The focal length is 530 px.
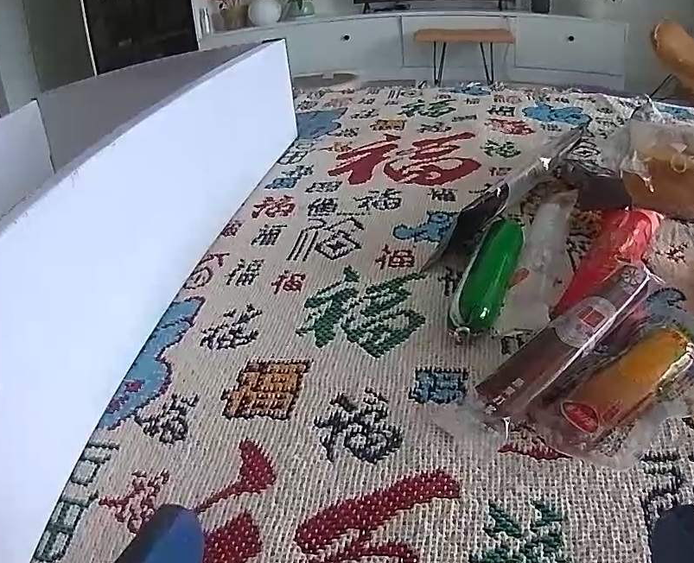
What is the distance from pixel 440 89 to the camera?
2.053 ft

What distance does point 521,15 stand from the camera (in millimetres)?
2420

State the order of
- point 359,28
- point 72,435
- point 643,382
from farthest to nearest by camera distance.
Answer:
1. point 359,28
2. point 72,435
3. point 643,382

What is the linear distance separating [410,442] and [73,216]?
16.7 cm

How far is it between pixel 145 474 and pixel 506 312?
0.173 metres

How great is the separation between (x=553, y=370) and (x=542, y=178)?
0.185 metres

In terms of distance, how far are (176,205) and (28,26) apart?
4.260 metres

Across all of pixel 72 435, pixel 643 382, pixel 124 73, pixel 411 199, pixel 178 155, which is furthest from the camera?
pixel 124 73

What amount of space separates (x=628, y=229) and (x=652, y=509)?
0.161 meters

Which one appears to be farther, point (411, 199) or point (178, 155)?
point (411, 199)

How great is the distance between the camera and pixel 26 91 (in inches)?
135.32

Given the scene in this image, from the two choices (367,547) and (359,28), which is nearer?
(367,547)

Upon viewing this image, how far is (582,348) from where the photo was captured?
0.636 ft

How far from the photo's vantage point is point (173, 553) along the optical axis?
0.304 feet

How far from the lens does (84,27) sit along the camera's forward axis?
9.729 ft

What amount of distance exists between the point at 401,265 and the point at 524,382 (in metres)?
0.124

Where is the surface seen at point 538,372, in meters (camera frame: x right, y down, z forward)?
(0.072, 0.034, 0.190)

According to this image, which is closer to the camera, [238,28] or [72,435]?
[72,435]

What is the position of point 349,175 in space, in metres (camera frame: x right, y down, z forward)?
(0.001, -0.083, 0.414)

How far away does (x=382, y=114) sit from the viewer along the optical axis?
0.551 metres

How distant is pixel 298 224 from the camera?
35.4 cm

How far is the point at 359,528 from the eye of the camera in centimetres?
16.5

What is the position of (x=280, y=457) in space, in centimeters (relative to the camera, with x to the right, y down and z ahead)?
(-2.7, 6.6, 19.5)
